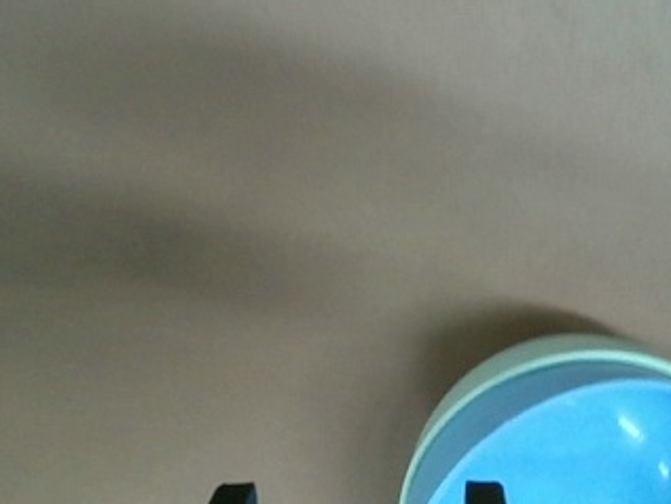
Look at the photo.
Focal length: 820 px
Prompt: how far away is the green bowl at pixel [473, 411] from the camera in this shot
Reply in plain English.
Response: Estimated at 271 mm.

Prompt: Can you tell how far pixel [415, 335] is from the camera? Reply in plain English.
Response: It's about 329 mm away.

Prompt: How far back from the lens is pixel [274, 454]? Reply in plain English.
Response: It's roughly 350 mm from the lens.

